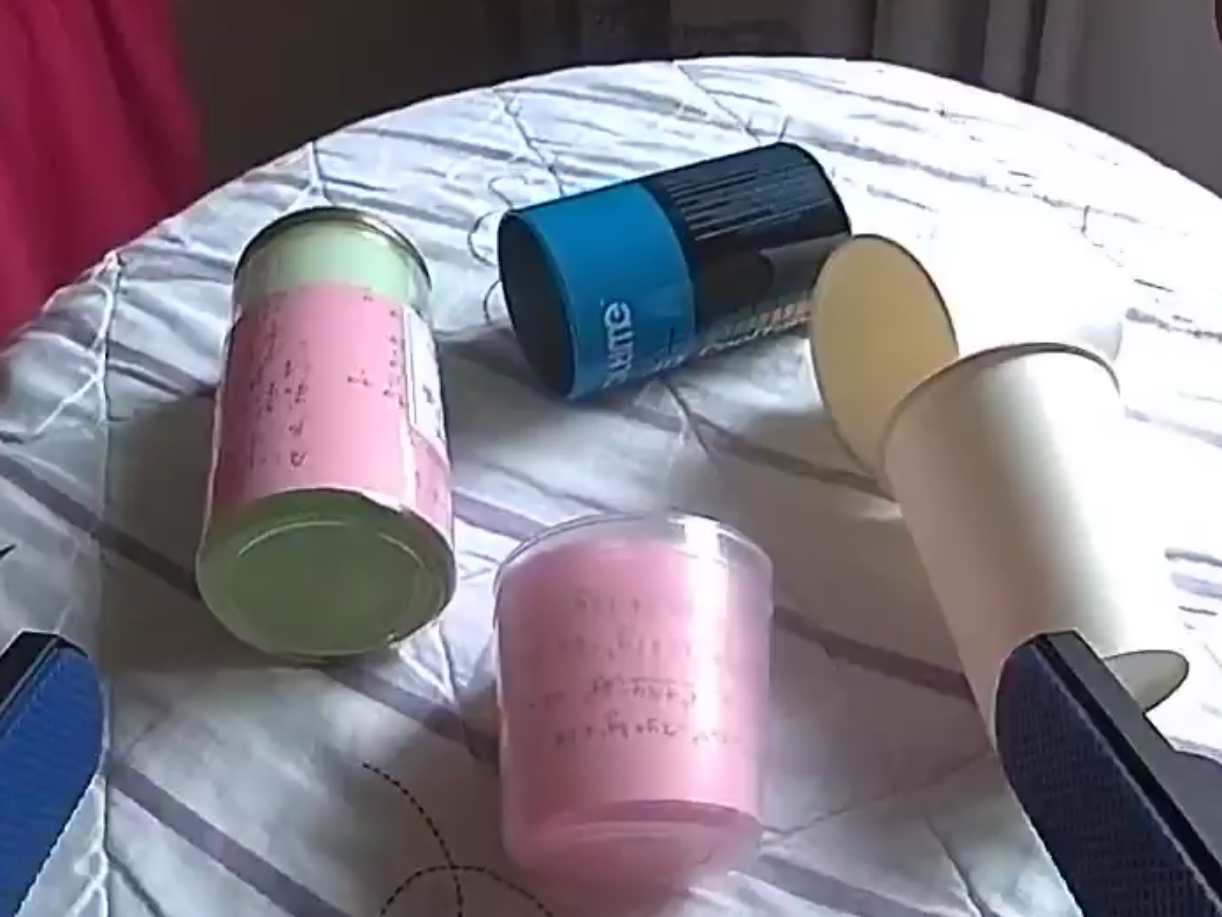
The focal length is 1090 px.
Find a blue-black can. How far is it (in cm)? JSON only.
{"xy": [638, 278], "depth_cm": 33.3}
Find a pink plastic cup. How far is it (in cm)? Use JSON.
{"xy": [629, 619], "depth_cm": 22.2}
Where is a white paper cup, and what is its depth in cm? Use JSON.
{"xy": [1008, 461], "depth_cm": 24.5}
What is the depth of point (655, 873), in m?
0.215
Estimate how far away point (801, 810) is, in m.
0.237
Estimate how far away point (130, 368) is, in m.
0.391
